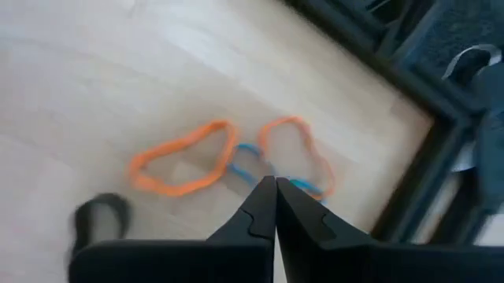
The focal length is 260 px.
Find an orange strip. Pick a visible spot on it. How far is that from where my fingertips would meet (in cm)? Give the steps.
Where the fingertips would meet: pixel (278, 186), depth ≈ 10.9 cm
Orange strip: pixel (146, 181), depth ≈ 16.0 cm
Ahead = object depth - fingertip depth = 16.0 - 10.9 = 5.1 cm
Right of the fingertips ≈ -7.8 cm
Down from the fingertips ≈ 0.6 cm
Distance = √(ahead² + right² + down²) = √(5.1² + (-7.8)² + 0.6²) = 9.3 cm
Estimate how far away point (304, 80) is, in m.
0.17
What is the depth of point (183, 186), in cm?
16.5
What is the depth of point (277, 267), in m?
0.19
